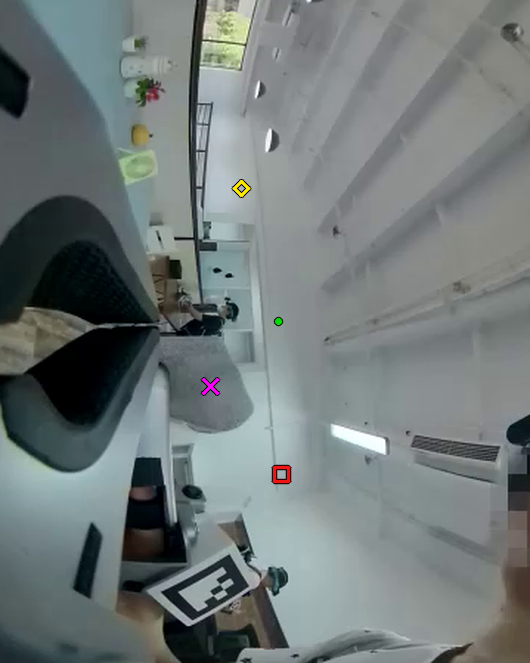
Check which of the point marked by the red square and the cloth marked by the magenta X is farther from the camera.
point marked by the red square
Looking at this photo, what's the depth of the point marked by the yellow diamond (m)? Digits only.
4.73
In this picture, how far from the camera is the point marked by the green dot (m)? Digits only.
4.37
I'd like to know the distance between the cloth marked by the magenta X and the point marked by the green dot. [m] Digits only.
4.23
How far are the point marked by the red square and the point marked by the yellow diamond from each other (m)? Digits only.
6.23
